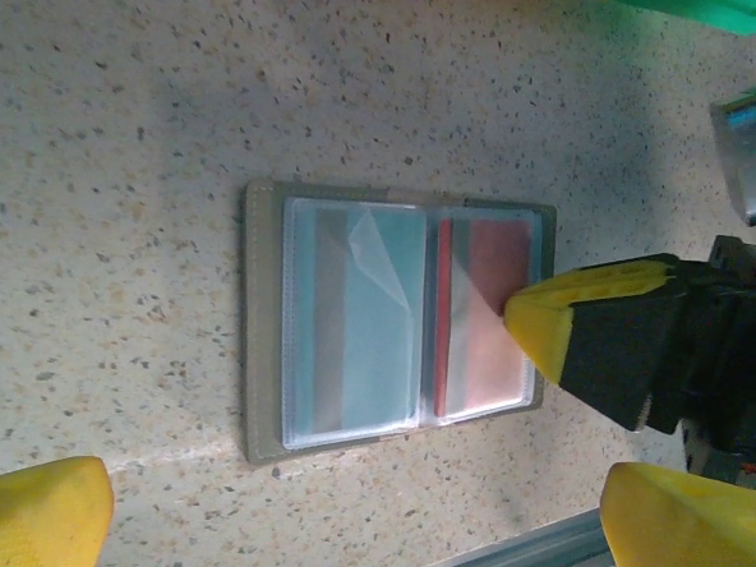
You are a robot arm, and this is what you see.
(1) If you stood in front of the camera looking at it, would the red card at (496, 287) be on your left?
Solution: Yes.
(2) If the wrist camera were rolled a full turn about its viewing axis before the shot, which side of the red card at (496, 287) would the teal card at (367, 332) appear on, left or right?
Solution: Left.
